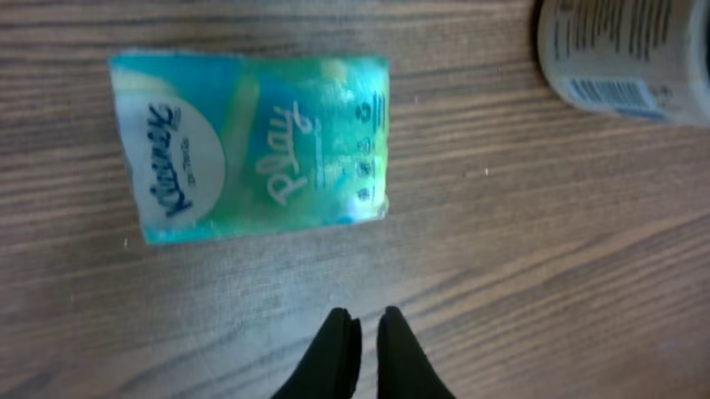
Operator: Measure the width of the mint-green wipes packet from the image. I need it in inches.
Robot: 2.0in
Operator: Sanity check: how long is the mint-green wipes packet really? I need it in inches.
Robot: 2.8in
